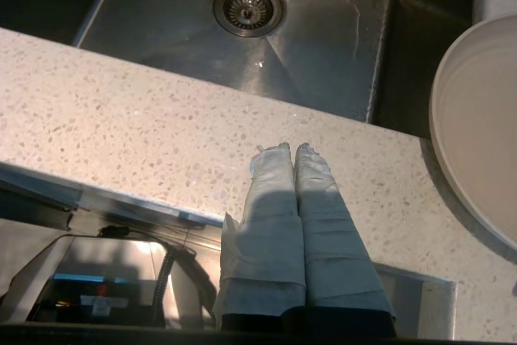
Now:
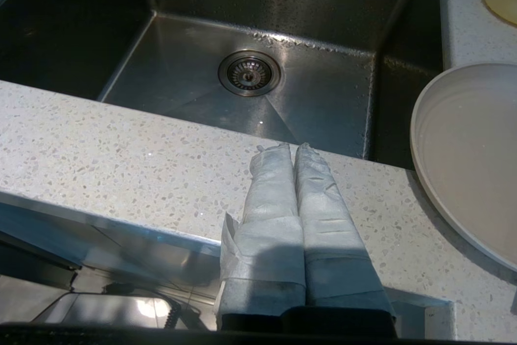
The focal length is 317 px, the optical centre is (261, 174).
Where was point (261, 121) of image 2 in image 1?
[260, 66]
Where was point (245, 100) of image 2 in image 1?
[242, 41]
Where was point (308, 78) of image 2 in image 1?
[314, 17]
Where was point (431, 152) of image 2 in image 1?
[450, 120]
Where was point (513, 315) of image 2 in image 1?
[514, 297]
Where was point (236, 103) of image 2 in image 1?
[233, 44]
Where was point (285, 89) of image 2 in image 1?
[287, 30]
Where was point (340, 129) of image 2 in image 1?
[345, 78]
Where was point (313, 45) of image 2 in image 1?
out of view
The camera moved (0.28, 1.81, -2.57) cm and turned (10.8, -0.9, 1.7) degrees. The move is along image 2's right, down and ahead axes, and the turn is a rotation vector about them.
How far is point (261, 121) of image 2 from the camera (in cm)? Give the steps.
Match in image 1: (260, 66)
Lens distortion: small
Without the rotation = (260, 66) rotated by (-10.8, 0.9, -1.7) degrees = (263, 129)
Disparity in y = 129 - 121 = 8 px, too small to triangulate
Estimated depth ≈ 55.9 cm
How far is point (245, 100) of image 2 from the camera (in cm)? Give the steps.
Match in image 1: (242, 41)
Lens distortion: small
Without the rotation = (242, 41) rotated by (-10.8, 0.9, -1.7) degrees = (245, 107)
Disparity in y = 107 - 100 = 7 px, too small to triangulate
Estimated depth ≈ 58.2 cm
